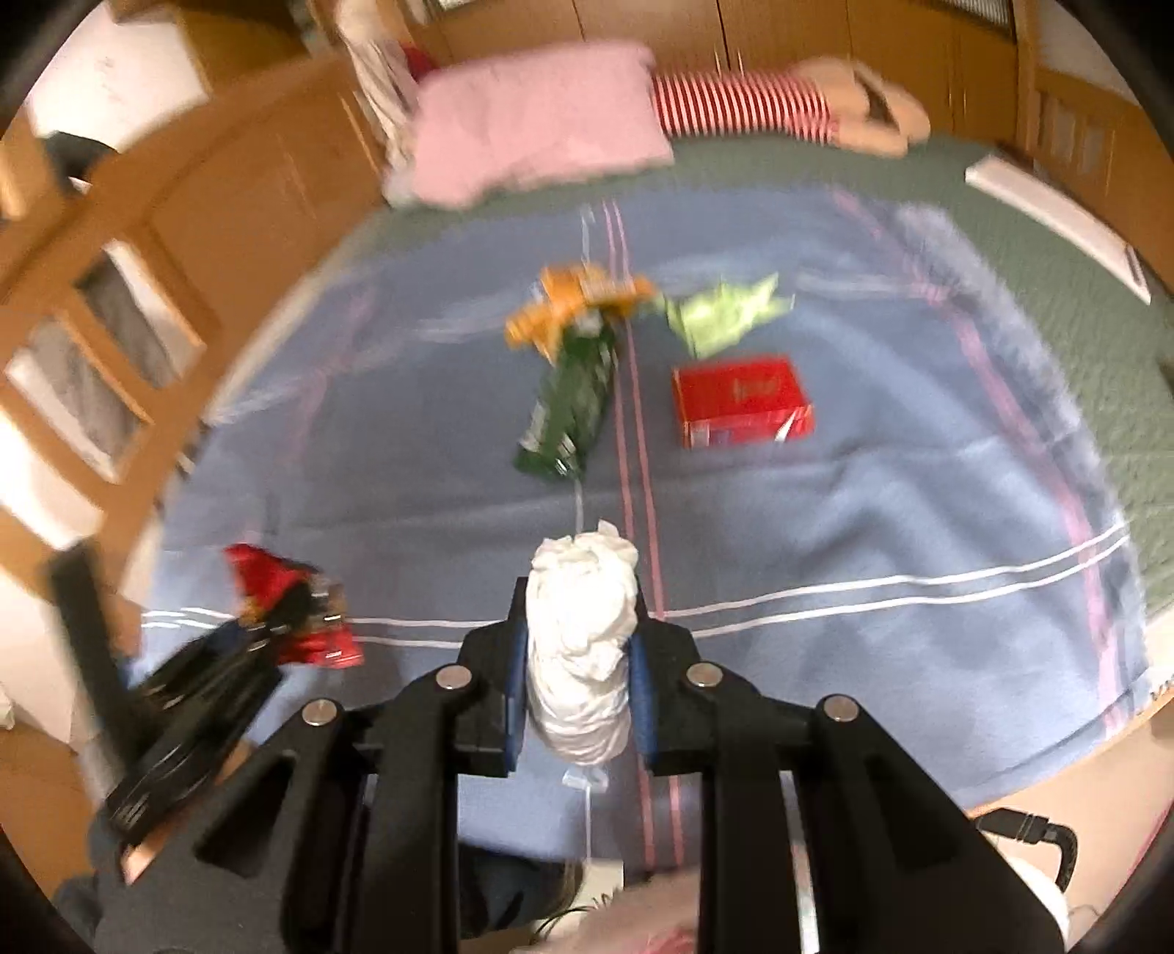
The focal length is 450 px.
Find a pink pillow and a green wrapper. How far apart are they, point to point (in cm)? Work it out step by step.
Pink pillow: at (556, 114), depth ≈ 65.0 cm
Green wrapper: at (577, 389), depth ≈ 31.0 cm
Difference in the image plane ≈ 62.7 cm
Depth difference = 65.0 - 31.0 = 34.0 cm
Straight-line distance = sqrt(difference in the image plane^2 + depth difference^2) = sqrt(62.7^2 + 34.0^2) = 71.3 cm
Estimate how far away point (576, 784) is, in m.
0.20
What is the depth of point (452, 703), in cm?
7.1
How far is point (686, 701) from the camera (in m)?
0.07
